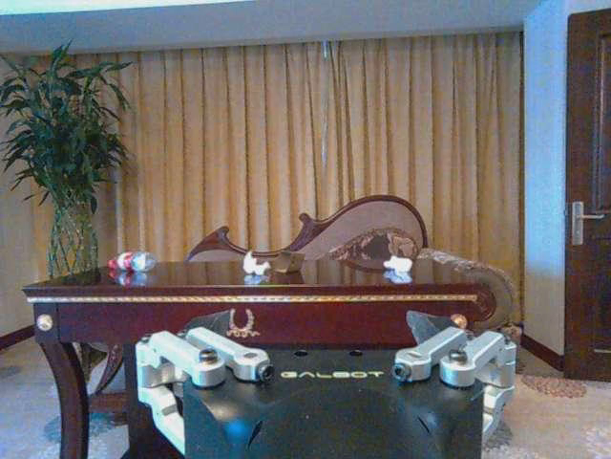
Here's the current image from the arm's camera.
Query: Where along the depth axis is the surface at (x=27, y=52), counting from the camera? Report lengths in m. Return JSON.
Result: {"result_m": 2.879}
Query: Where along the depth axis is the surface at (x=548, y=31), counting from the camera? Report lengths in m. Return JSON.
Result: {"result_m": 2.230}
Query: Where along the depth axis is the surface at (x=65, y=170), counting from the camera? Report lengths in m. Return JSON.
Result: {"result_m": 2.351}
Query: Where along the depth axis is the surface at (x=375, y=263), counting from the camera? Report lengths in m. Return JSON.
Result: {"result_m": 1.188}
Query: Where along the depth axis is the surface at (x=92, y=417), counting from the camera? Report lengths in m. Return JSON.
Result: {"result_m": 1.815}
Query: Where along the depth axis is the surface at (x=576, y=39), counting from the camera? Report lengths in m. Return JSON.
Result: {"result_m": 2.001}
